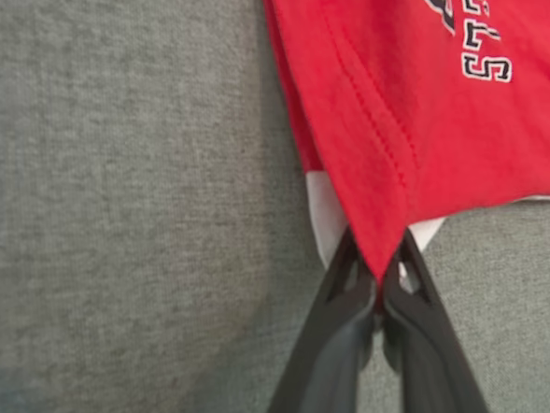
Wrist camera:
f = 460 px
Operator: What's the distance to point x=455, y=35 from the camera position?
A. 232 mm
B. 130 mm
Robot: B
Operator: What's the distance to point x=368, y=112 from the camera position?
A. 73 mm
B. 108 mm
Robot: B
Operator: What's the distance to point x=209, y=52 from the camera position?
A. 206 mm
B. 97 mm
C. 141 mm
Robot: B
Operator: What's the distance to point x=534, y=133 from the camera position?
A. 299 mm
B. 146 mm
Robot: B
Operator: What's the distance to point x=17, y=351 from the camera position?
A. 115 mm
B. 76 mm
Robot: B
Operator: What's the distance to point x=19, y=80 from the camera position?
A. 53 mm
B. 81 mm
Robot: B
